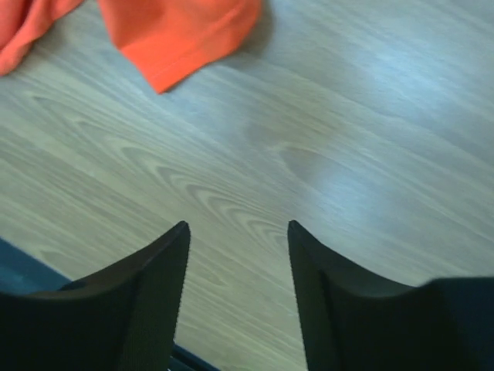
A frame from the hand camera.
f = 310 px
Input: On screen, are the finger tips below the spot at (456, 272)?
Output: no
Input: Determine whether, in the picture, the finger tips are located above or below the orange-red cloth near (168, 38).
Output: below
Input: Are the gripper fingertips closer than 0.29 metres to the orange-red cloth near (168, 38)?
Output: yes
